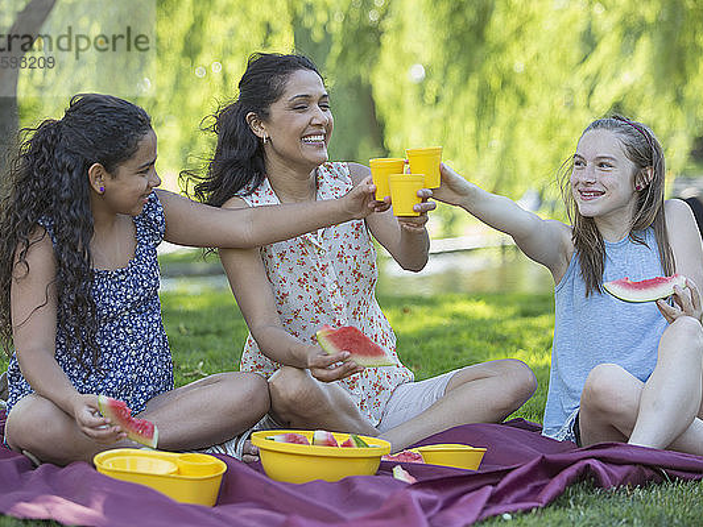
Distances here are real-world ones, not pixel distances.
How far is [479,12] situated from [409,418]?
632cm

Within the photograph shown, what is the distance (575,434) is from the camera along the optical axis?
140 inches

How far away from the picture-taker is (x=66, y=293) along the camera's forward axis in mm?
3213

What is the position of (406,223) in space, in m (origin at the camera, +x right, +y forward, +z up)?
(0.20, 3.51, 0.15)

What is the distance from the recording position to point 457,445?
323 cm

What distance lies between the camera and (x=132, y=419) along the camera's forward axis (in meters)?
2.92

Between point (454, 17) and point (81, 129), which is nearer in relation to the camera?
point (81, 129)

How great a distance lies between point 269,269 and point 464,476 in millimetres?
1204

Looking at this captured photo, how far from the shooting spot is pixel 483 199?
11.6 ft

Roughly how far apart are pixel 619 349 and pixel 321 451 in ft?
4.18

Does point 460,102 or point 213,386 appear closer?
point 213,386

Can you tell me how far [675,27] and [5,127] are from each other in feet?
18.7

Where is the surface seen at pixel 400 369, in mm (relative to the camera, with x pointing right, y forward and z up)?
(201, 3933, -437)

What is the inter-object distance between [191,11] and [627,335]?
21.1ft

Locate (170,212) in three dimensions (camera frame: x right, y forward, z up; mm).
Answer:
(-683, 3613, 192)

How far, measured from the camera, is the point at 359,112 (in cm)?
1312

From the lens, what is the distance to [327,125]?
369 cm

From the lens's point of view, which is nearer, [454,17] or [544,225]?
[544,225]

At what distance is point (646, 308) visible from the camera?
11.7ft

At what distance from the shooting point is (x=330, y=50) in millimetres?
10399

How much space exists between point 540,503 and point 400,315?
4613 millimetres
